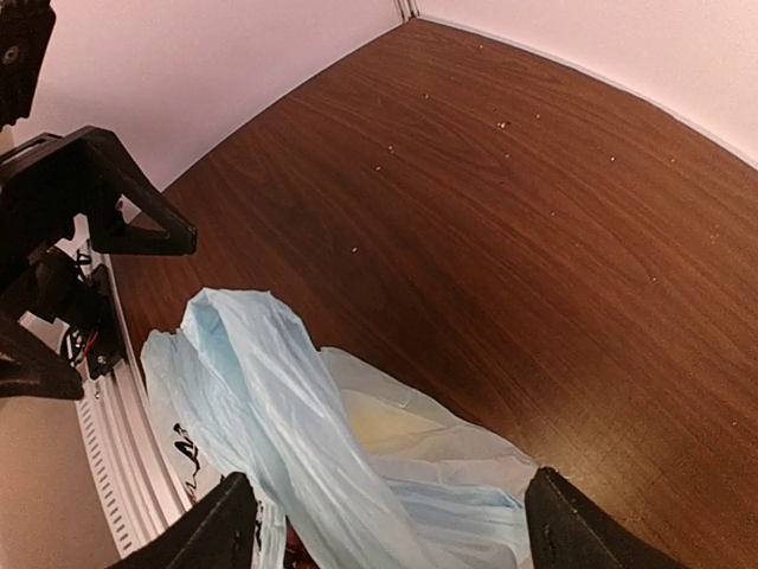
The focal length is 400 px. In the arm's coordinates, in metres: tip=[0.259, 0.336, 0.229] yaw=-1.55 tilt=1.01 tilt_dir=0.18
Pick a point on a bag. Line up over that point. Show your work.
Bag: pixel (303, 456)
Spot straight below the gripper: (464, 504)
Gap right in the picture ≈ -0.039 m
Gap up in the picture ≈ 0.016 m
Picture right, in the arm's axes = (cos(yaw), sin(yaw)) = (cos(-1.55), sin(-1.55)) = (0.021, -1.000)
Picture up, in the arm's axes = (-sin(yaw), cos(yaw)) = (1.000, 0.021)
Move = gap right × picture right + gap up × picture up = -0.039 × (0.021, -1.000) + 0.016 × (1.000, 0.021) = (0.015, 0.039) m
New position = tip + move = (0.259, 0.336) + (0.015, 0.039) = (0.274, 0.375) m
Length of the move = √(0.015² + 0.039²) = 0.042 m
Lined up to begin with (within 0.02 m)? 0.042 ≥ 0.02, so no
